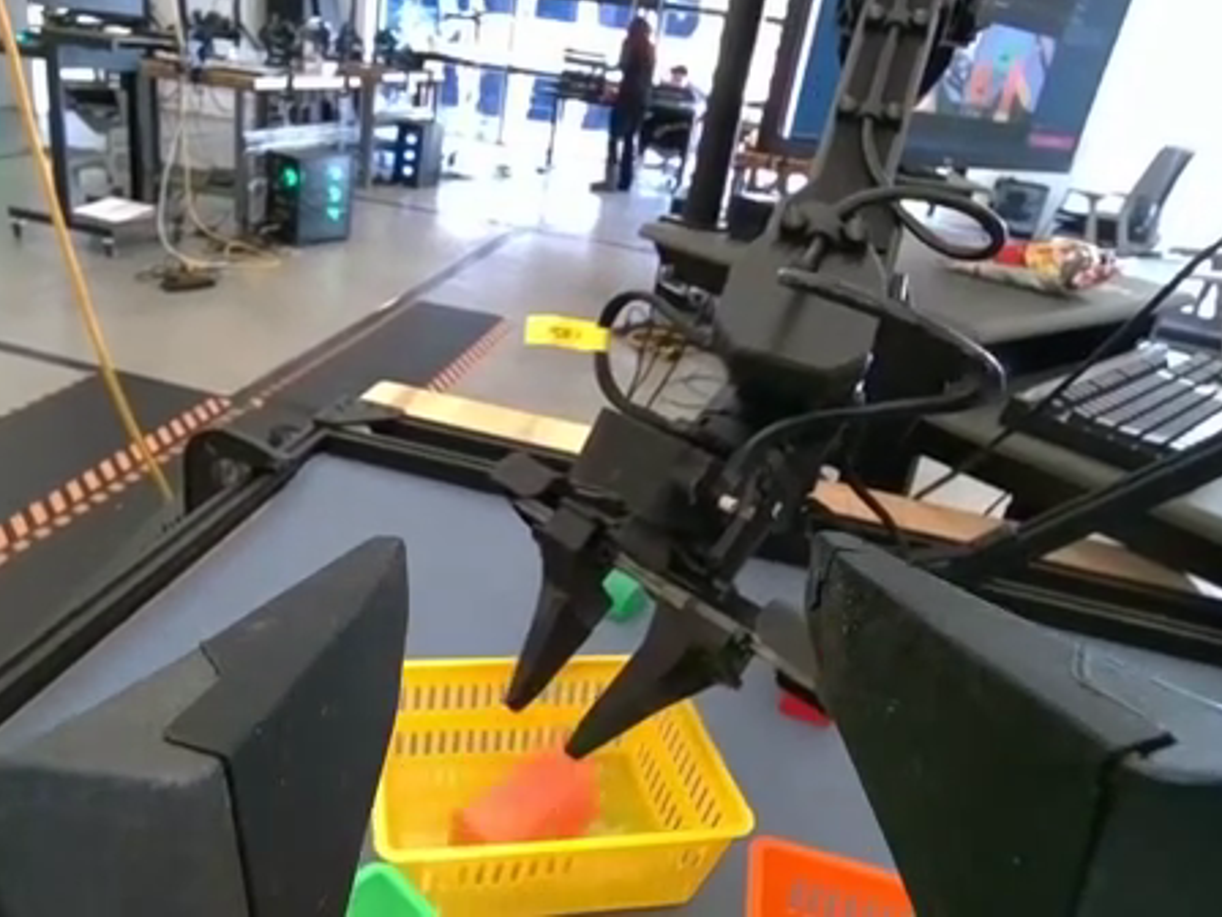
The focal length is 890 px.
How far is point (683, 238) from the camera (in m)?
1.090
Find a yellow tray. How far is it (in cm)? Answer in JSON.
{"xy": [666, 770], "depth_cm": 41.8}
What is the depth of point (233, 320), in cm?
350.3
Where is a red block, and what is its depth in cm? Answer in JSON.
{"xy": [541, 806], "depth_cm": 38.5}
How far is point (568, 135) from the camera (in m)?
5.119
